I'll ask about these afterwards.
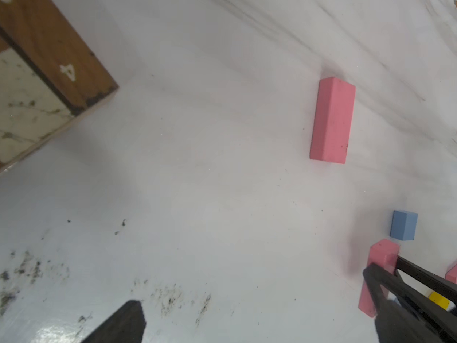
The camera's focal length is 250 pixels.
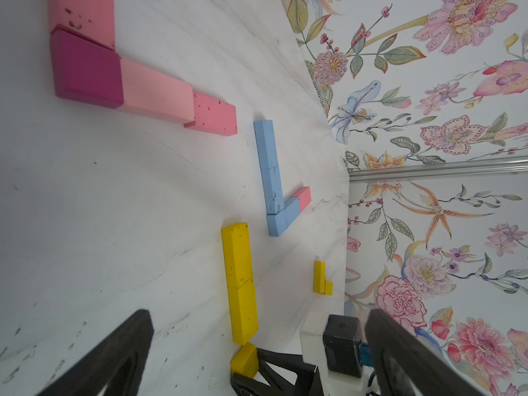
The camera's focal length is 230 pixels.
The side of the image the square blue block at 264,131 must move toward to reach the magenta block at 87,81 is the left.
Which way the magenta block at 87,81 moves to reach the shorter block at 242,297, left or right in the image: right.
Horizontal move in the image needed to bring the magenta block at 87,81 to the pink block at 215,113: right.
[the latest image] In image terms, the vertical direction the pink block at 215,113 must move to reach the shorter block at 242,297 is down.
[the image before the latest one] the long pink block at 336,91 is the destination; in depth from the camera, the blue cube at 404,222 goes closer
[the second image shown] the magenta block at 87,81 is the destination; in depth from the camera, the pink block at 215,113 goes closer
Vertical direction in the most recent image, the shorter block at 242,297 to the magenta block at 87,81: up.
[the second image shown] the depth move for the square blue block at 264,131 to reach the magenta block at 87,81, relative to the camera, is closer
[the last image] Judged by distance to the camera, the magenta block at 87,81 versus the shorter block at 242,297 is closer.
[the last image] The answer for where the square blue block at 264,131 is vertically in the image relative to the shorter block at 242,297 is up.
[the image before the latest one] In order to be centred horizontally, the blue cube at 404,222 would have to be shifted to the left.
